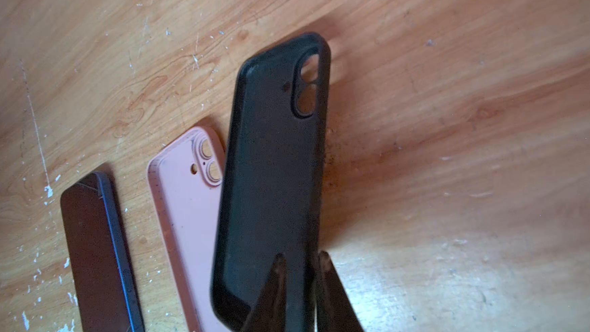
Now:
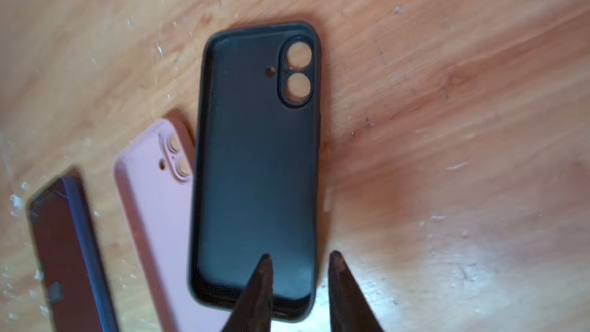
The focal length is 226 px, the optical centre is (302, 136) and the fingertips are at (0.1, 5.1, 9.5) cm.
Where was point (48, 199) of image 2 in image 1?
[80, 192]
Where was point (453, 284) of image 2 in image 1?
[472, 305]
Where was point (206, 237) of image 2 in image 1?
[230, 240]
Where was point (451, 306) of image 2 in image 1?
[468, 326]
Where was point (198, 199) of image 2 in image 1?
[224, 205]
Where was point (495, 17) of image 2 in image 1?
[524, 57]
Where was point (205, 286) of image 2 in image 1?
[225, 296]
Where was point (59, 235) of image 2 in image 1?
[90, 228]
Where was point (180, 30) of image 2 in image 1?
[216, 44]
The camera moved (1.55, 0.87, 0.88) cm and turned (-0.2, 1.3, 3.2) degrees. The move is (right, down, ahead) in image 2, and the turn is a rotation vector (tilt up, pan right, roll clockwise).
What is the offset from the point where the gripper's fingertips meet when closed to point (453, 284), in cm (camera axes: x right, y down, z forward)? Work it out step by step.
Same point in image 1: (472, 305)
Lens distortion: small
Without the rotation = (472, 305) rotated by (0.2, -1.3, -3.2) degrees = (473, 292)
Parallax in x = 473 - 453 = 20 px
Pixels from centre = 473 - 302 = 171 px
Depth = (focal length * move right - pixels from centre * move ahead) / parallax = (226 * 1.55 - 171 * 0.88) / 20 = (350.3 - 150.48) / 20 = 199.82 / 20 = 10.0 cm
Right of the camera ≈ 6.7 cm
Down from the camera ≈ 6.1 cm
From the fingertips = (right, down, depth) - fingertips = (6.7, 6.1, 10.0) - (0.1, 5.1, 9.5) = (6.6, 1.0, 0.5) cm
Would the fingertips close on that exact spot? no
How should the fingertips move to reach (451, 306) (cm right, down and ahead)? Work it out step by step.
Same point in image 1: (468, 326)
Lens distortion: small
Without the rotation = (468, 326) rotated by (0.2, -1.3, -3.2) degrees = (470, 312)
Parallax in x = 470 - 451 = 19 px
Pixels from centre = 470 - 302 = 168 px
Depth = (focal length * move right - pixels from centre * move ahead) / parallax = (226 * 1.55 - 168 * 0.88) / 19 = (350.3 - 147.84) / 19 = 202.46 / 19 = 10.7 cm
Right of the camera ≈ 7.1 cm
Down from the camera ≈ 7.5 cm
From the fingertips = (right, down, depth) - fingertips = (7.1, 7.5, 10.7) - (0.1, 5.1, 9.5) = (7.0, 2.4, 1.2) cm
Would the fingertips close on that exact spot? no
